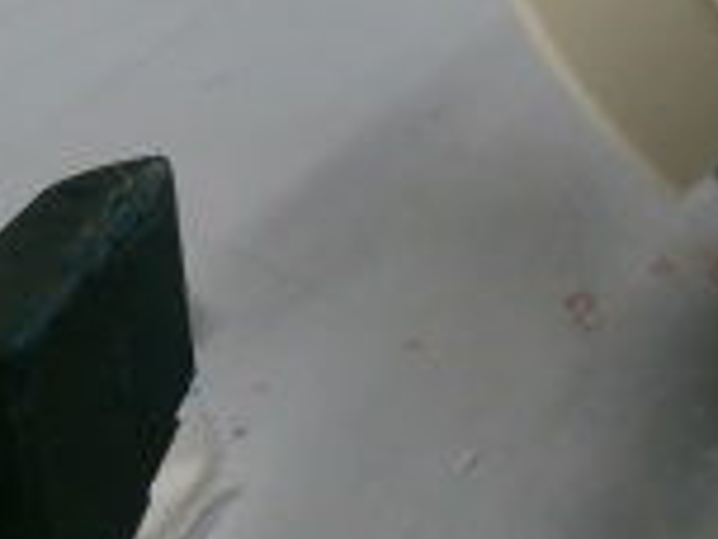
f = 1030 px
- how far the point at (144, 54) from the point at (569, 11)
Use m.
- Roughly 0.275 m.
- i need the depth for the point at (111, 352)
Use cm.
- Approximately 9.2 cm.
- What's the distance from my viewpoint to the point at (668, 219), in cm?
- It's 29.2 cm away.
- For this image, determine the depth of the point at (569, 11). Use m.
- I'd say 0.133 m.
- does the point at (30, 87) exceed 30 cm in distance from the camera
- yes
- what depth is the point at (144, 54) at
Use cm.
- 38.4 cm, roughly.
